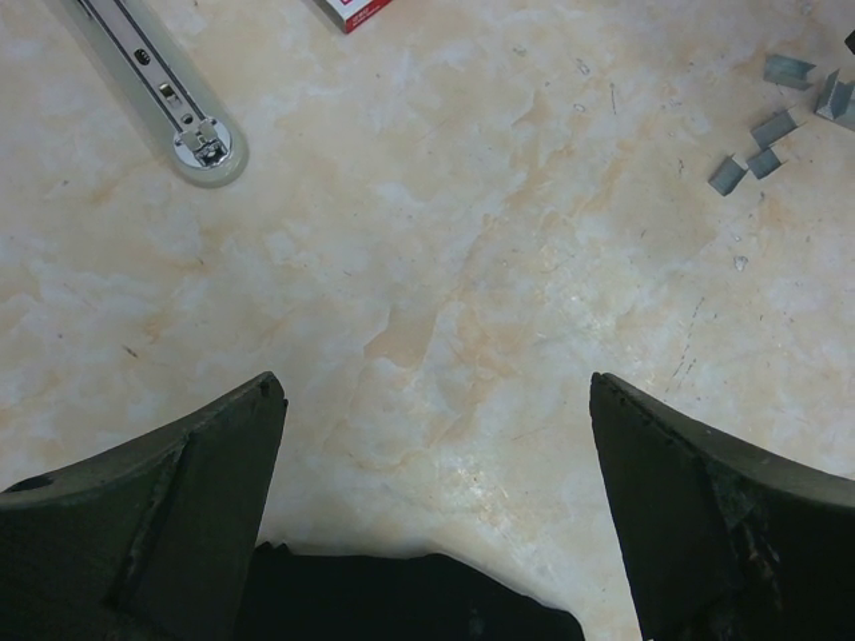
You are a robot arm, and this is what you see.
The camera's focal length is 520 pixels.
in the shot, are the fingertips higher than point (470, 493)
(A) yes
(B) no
(A) yes
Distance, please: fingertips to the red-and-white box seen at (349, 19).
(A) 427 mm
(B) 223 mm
(B) 223 mm
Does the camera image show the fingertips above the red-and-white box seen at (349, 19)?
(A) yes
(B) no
(B) no
